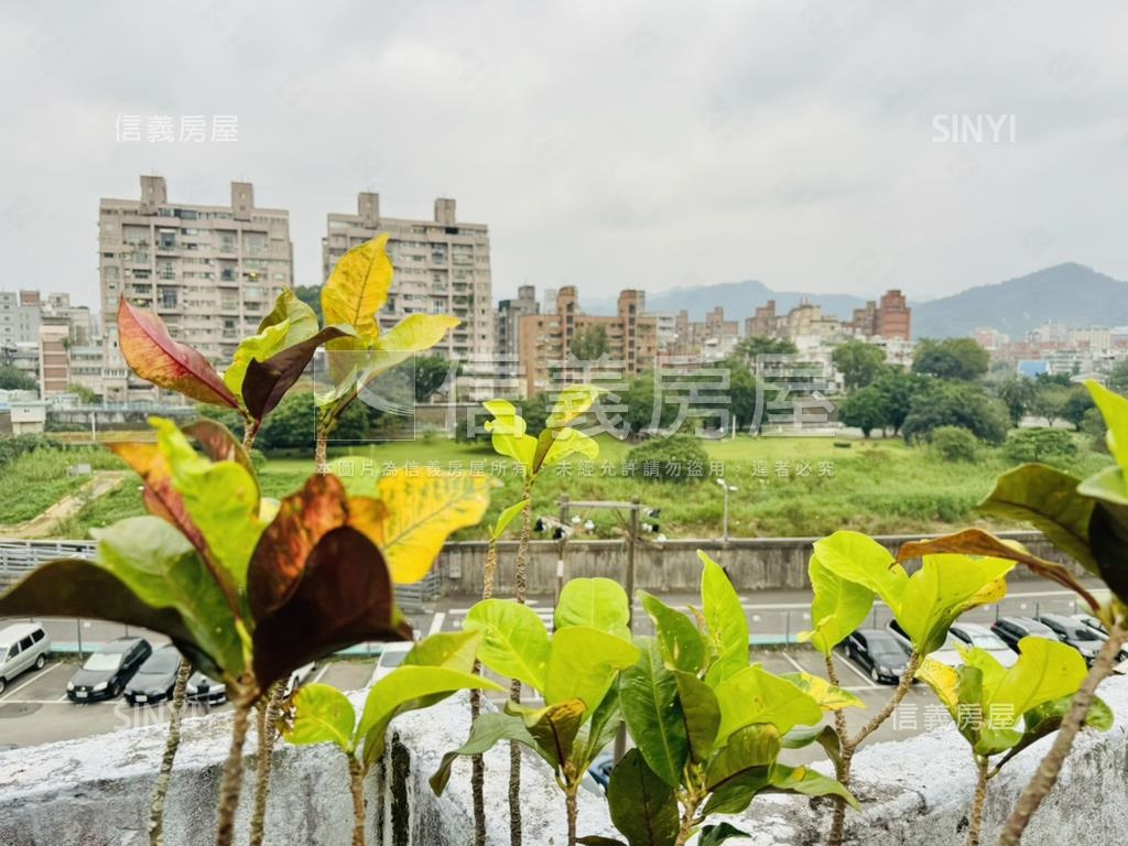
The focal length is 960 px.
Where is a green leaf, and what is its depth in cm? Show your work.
Location: (214, 499)
Edge pixels: (159, 418), (245, 584)
Size in pixels = √((245 - 159)² + (584 - 418)²) = 187 px
Real size ≈ 16.4 cm
Depth = focal length · real size / size in pixels = 960 · 16.4 / 187 = 84.2 cm
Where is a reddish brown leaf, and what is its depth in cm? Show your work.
Location: (996, 552)
Edge pixels: (901, 545), (1099, 604)
Size in pixels = √((1099 - 901)² + (604 - 545)²) = 207 px
Real size ≈ 18.7 cm
Depth = focal length · real size / size in pixels = 960 · 18.7 / 207 = 86.7 cm
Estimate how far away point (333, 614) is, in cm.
83.9
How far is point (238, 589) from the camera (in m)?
0.849
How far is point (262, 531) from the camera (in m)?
0.847
